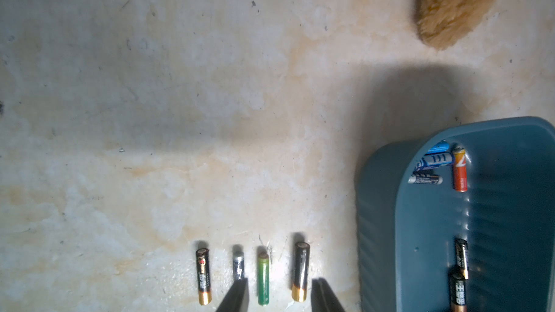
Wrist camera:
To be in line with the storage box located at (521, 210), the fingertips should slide 22.5 cm to the right.
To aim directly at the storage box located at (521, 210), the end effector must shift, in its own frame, down.
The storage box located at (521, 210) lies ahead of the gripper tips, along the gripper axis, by 9.5 cm.
